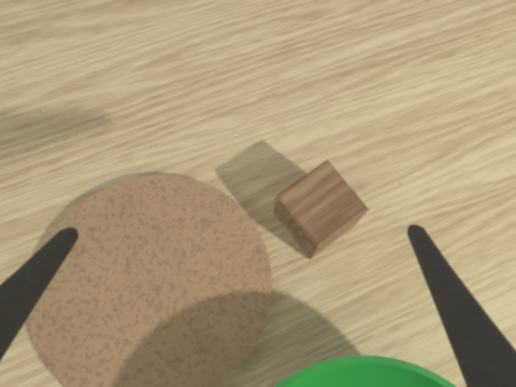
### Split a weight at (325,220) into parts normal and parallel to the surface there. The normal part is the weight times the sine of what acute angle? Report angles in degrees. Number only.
90

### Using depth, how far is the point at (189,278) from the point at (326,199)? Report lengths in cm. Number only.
6.8

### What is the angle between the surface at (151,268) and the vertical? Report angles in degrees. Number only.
90

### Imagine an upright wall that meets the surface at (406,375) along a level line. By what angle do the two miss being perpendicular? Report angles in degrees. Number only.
70

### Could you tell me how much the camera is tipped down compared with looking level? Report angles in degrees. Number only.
71

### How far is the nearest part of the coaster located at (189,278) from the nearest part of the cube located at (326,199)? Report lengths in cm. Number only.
1.1

